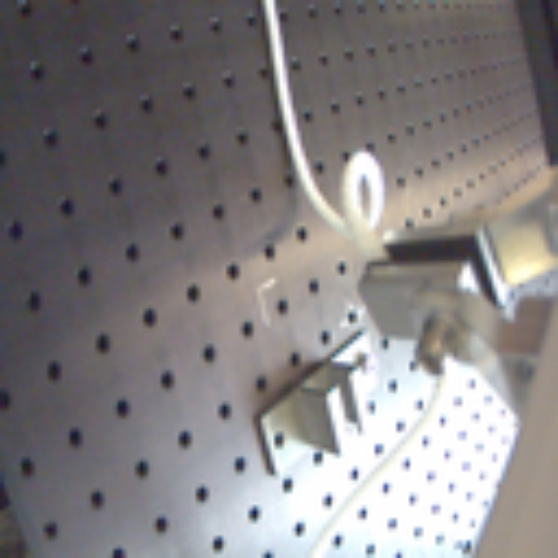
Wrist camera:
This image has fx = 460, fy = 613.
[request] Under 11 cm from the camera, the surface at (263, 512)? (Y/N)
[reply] N.
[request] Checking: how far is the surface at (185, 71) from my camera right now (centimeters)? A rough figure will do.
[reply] 22 cm.
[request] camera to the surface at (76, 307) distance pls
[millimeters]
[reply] 189 mm.
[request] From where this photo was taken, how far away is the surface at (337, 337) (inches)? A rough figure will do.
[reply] 11 in.
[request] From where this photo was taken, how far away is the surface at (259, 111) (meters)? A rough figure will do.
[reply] 0.25 m.
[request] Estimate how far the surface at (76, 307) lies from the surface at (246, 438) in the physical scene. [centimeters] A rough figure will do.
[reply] 10 cm.
